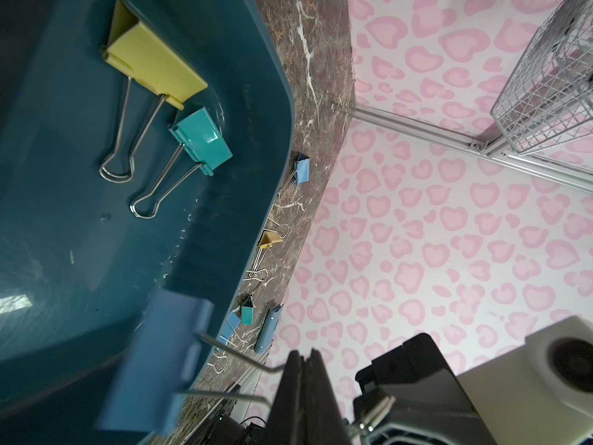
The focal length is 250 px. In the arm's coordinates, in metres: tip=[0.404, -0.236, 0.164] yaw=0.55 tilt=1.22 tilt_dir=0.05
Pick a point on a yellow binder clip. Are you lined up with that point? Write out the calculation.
Yellow binder clip: at (136, 51)
Spot straight below the gripper: (49, 236)
Offset right in the picture ≈ 0.080 m
Offset up in the picture ≈ 0.054 m
Picture right, in the arm's axes = (cos(yaw), sin(yaw)) = (cos(0.55), sin(0.55)) = (0.853, 0.523)
Picture up, in the arm's axes = (-sin(yaw), cos(yaw)) = (-0.523, 0.853)
Move = offset right × picture right + offset up × picture up = 0.080 × (0.853, 0.523) + 0.054 × (-0.523, 0.853) = (0.040, 0.088) m
Target = tip + move = (0.404, -0.236) + (0.040, 0.088) = (0.444, -0.148) m
Length of the move = √(0.040² + 0.088²) = 0.097 m
Lined up (within 0.02 m)? 0.097 ≥ 0.02, so no
